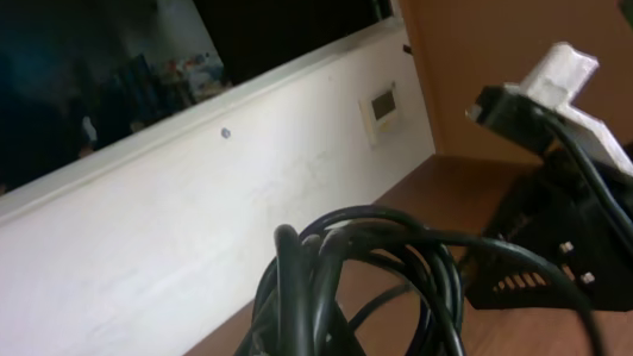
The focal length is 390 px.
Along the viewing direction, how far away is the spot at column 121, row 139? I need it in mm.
Approximately 662mm

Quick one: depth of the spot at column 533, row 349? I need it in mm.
Approximately 519mm

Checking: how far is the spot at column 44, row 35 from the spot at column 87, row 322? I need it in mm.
Approximately 455mm

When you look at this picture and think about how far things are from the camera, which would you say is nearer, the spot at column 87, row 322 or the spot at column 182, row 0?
The spot at column 87, row 322

